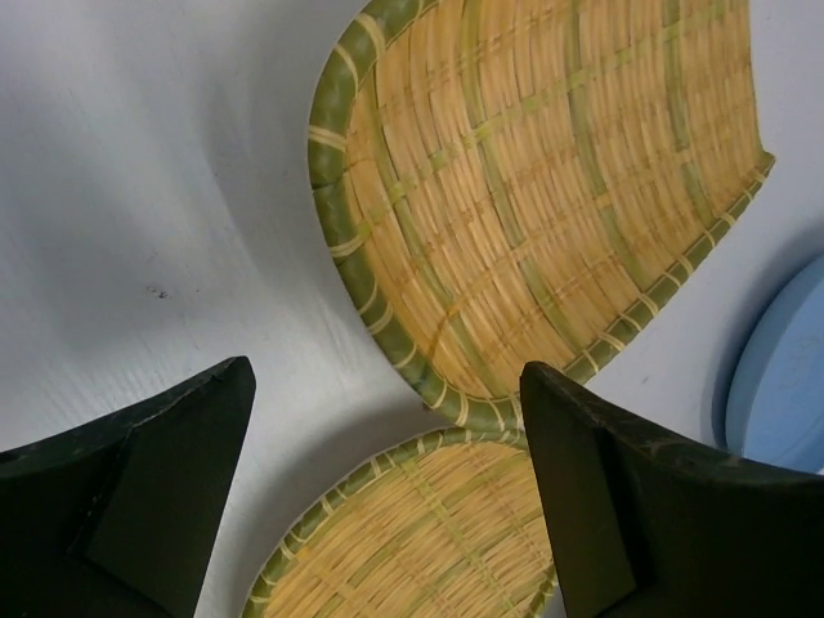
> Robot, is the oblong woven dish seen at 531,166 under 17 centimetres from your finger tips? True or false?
True
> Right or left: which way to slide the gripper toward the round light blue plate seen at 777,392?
Right
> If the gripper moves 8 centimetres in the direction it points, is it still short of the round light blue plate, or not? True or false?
True
